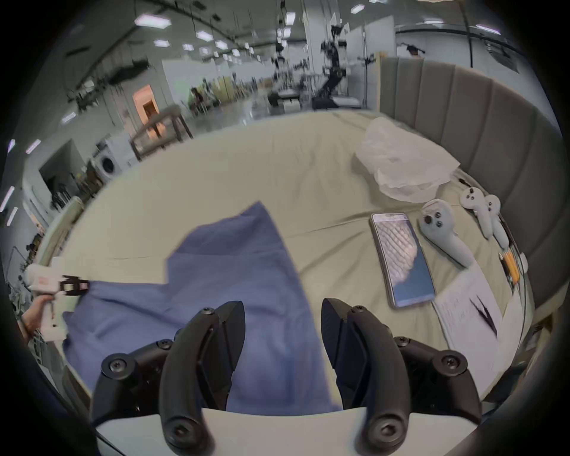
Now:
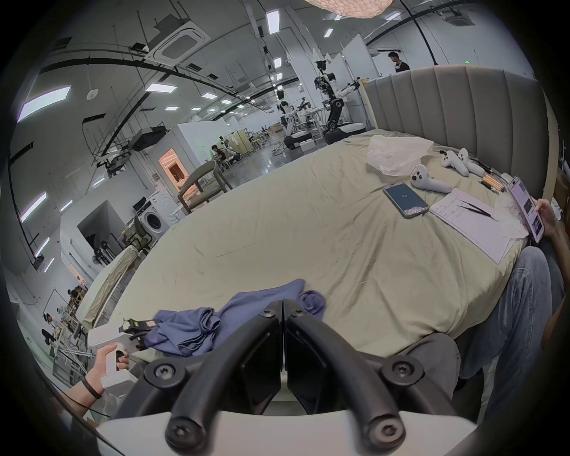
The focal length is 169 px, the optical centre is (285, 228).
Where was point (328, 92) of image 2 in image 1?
[333, 58]
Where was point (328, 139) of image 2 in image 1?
[315, 105]
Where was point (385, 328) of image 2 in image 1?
out of view
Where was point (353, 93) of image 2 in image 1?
[359, 69]
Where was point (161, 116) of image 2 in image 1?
[147, 50]
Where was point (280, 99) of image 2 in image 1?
[278, 52]
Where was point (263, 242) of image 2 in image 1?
[157, 261]
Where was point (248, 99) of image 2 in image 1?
[247, 47]
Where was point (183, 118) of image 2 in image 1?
[170, 54]
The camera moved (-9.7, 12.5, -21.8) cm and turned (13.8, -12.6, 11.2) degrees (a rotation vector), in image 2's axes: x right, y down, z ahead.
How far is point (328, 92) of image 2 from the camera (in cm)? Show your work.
Same point in image 1: (333, 58)
Lens distortion: too large to triangulate
Depth ≈ 200.9 cm
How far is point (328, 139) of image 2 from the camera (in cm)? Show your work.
Same point in image 1: (315, 105)
Lens distortion: too large to triangulate
Depth ≈ 241.0 cm
